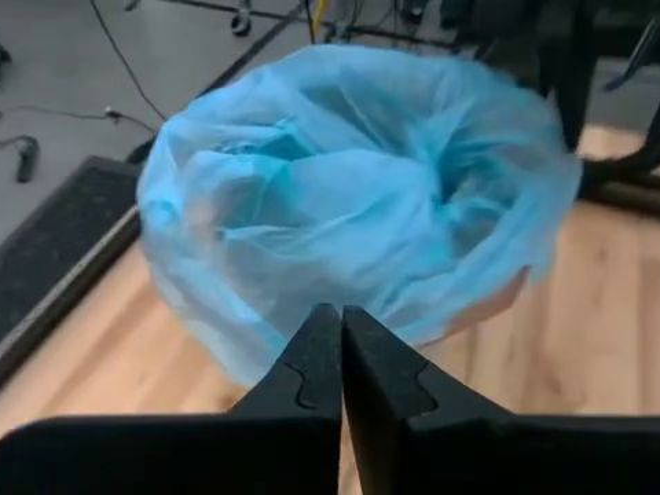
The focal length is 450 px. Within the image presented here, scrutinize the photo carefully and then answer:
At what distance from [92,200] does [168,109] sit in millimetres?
1388

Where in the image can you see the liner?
(354,193)

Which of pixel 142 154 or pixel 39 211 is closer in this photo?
pixel 39 211

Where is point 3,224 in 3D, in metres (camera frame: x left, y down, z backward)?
(1.255, -0.087, -1.620)

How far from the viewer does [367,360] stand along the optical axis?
7.6 centimetres

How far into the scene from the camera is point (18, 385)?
437mm

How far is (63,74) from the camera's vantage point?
7.693 ft

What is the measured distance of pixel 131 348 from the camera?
0.468m

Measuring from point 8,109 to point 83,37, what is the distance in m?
0.779

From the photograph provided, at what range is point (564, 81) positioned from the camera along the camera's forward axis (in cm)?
28.7

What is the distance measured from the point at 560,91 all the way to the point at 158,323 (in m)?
0.433

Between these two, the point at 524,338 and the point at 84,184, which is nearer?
the point at 524,338

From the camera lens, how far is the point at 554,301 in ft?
1.694

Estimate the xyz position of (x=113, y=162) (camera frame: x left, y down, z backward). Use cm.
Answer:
(48.6, -19.0, -96.7)

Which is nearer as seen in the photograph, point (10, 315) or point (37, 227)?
point (10, 315)

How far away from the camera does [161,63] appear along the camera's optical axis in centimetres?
241.2

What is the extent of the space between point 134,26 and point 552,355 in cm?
304.8

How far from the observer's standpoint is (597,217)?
0.602 meters
